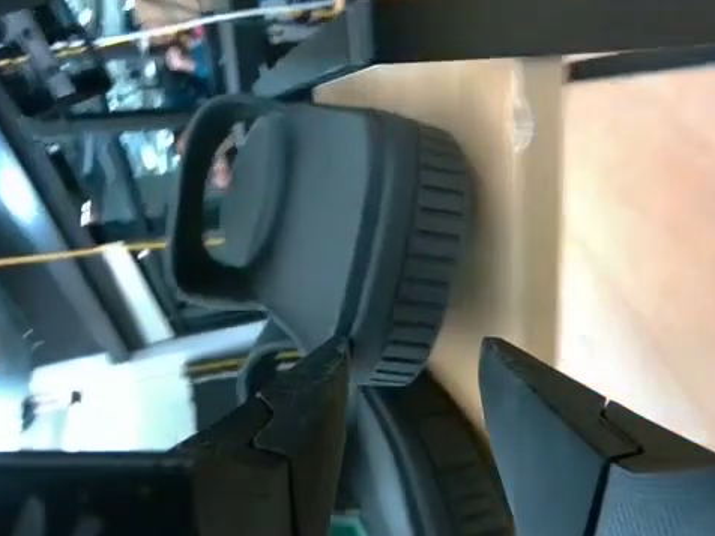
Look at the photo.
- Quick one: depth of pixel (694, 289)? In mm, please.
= 236
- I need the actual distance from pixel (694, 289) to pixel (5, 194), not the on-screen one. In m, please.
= 4.249
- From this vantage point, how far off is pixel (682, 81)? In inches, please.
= 8.7
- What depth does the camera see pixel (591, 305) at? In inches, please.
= 12.4
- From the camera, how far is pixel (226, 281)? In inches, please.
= 9.2
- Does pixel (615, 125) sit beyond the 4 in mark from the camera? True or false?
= True.
